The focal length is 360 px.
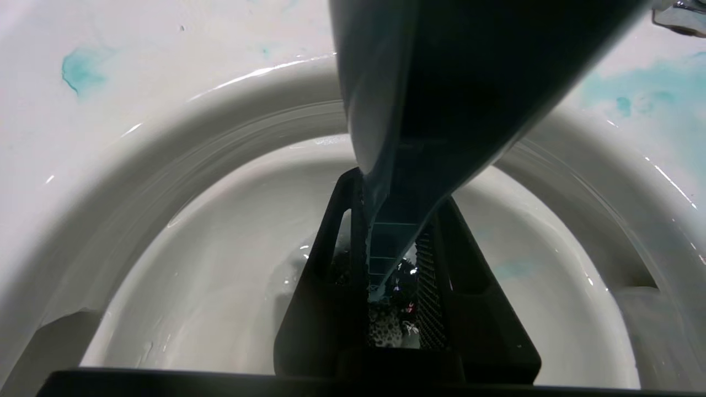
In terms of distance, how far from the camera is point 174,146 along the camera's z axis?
0.435ft

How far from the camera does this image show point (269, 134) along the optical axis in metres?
0.16

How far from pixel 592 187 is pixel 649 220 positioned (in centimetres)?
2.4

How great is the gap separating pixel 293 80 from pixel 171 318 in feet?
0.47

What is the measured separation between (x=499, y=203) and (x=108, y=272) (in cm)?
19.4

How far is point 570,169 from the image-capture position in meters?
0.15

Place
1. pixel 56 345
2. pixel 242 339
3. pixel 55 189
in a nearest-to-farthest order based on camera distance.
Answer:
pixel 55 189 < pixel 56 345 < pixel 242 339

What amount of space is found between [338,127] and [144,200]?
0.09m

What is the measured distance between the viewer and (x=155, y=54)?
0.11m

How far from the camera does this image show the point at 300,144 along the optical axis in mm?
178

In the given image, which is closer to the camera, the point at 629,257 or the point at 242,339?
the point at 629,257

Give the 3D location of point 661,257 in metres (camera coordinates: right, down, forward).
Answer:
(0.132, 0.025, 0.148)

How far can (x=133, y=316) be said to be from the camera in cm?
17.1

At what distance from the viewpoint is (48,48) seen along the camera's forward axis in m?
0.11

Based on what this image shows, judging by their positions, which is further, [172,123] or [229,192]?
[229,192]

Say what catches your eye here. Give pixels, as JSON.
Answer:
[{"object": "toilet brush", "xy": [419, 111]}]

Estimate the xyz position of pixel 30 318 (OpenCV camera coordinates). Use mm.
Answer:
(-116, 43, 125)

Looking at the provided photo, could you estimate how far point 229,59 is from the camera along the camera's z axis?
0.12 meters
